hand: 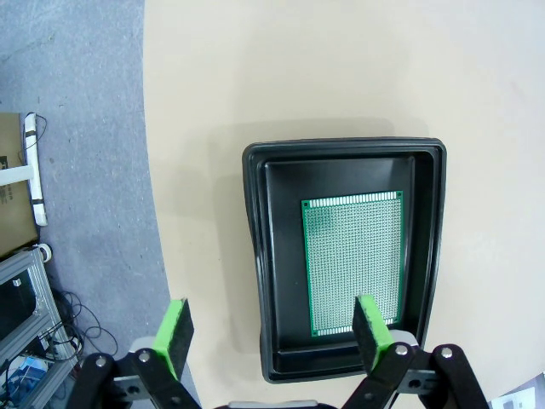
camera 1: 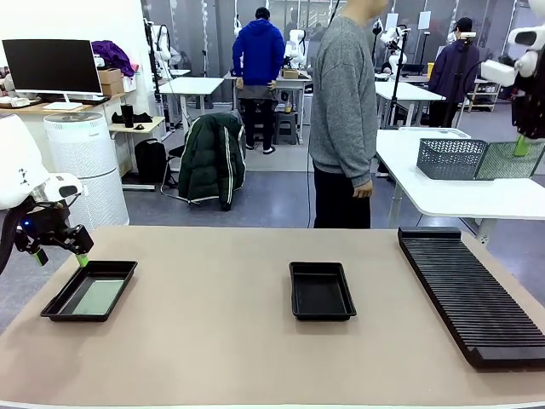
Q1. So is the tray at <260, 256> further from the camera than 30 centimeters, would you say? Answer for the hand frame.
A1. no

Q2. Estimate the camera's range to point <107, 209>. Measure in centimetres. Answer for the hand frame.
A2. I'd estimate 106.3 centimeters.

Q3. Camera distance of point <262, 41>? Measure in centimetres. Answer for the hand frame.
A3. The depth is 19.4 centimeters.

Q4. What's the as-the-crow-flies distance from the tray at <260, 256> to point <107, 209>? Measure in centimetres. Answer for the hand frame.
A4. My estimate is 106.5 centimeters.

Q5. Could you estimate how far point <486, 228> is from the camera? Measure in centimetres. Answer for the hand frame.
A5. Point <486, 228> sits about 23.3 centimeters away.

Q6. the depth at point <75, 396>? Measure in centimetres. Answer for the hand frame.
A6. 6.7 centimeters or so.

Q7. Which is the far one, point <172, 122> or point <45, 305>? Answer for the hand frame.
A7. point <45, 305>

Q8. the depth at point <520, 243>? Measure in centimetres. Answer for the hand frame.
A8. Estimated at 23.8 centimeters.

